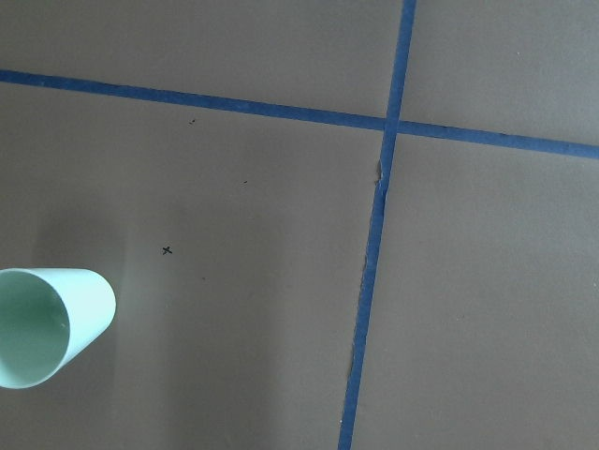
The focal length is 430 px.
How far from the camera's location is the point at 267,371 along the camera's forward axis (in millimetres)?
352

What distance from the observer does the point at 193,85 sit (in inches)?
13.78

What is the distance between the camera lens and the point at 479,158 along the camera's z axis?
34.3cm

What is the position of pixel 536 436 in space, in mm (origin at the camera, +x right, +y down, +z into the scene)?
(189, 170, 345)

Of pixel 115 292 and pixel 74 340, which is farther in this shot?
pixel 115 292

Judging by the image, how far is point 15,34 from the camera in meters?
0.355

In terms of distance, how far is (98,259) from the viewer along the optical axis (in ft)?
1.166

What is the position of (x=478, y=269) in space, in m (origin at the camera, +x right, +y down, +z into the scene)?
(0.142, 0.037, 0.345)

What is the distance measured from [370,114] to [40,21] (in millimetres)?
281

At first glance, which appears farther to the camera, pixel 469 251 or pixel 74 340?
pixel 469 251

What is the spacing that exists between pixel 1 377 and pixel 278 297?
0.196 meters

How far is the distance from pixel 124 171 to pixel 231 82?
11.3cm

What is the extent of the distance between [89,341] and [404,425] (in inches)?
9.90

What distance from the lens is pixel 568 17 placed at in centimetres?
33.9

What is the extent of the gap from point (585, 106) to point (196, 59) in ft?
1.022

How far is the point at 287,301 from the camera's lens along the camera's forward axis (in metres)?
0.351

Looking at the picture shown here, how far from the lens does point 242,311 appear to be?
35.2 cm

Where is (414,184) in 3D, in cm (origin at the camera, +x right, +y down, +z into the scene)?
(9.0, -3.1, 34.5)

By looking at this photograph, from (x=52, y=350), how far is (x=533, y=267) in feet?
1.239

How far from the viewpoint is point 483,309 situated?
34.5 cm
